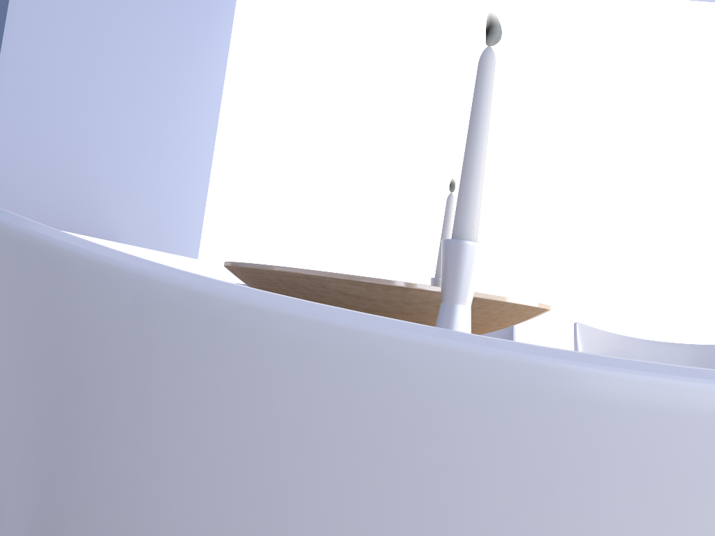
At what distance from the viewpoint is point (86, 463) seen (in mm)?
195

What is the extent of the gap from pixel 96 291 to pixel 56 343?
0.03m

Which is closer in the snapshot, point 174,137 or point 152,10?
point 152,10

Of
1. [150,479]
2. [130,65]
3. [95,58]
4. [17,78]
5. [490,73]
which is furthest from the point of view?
[130,65]

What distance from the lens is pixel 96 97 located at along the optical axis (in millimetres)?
2371

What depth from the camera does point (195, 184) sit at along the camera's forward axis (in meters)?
3.45

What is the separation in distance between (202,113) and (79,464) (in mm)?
3447

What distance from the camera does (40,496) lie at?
21cm

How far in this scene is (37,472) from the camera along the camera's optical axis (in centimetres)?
21

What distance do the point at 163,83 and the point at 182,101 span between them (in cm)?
24

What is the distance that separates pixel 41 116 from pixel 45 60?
18 centimetres

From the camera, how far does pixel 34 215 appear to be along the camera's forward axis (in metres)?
2.10

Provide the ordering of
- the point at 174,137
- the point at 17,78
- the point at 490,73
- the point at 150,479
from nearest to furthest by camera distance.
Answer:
1. the point at 150,479
2. the point at 490,73
3. the point at 17,78
4. the point at 174,137

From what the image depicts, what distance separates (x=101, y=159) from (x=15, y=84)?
1.85 feet

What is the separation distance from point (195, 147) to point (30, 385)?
3.34 metres

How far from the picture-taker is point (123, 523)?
189 millimetres

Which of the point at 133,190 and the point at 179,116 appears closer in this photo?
the point at 133,190

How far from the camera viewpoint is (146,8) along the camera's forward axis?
8.75 feet

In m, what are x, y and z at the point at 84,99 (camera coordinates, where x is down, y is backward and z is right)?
(-0.63, -2.30, -1.01)

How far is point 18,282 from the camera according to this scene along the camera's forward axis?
0.21 m

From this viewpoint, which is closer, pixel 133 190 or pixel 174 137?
pixel 133 190

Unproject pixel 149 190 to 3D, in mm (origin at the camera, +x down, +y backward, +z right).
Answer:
(-367, -2916, -978)

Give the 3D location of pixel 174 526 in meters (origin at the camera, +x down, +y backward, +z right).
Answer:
(0.08, -0.18, -0.05)
